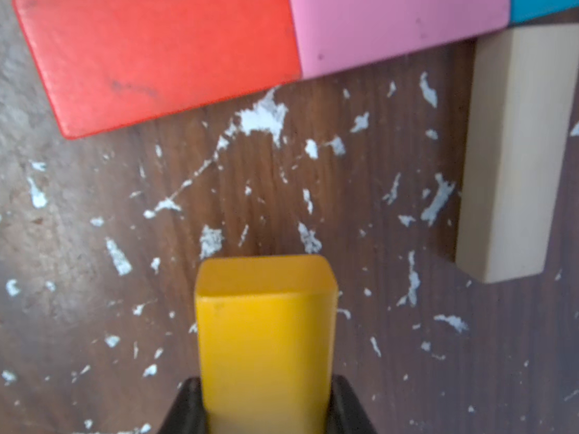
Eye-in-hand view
**Question:** What distance is pixel 517,20 from the camera at (meters)? No need to be exact.
**Answer:** 0.10 m.

**Question:** Which one is less deep in the scene, pixel 525,251 or pixel 35,54?
**Answer:** Pixel 35,54.

**Question:** Check whether the distance from the camera to pixel 518,49 exceeds 0.05 m.
**Answer:** Yes.

